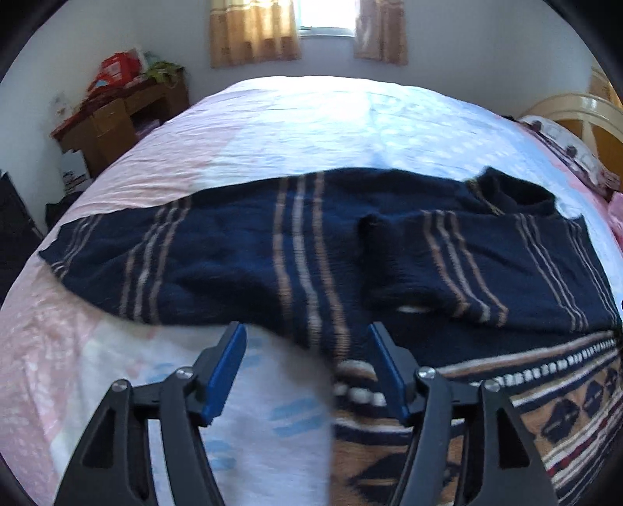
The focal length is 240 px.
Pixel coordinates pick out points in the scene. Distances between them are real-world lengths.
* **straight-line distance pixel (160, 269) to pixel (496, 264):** 0.296 m.
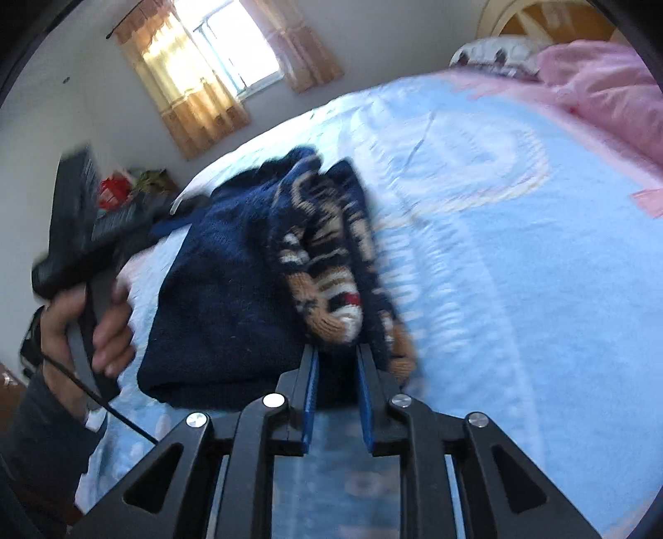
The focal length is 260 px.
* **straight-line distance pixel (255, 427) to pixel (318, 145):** 0.565 m.
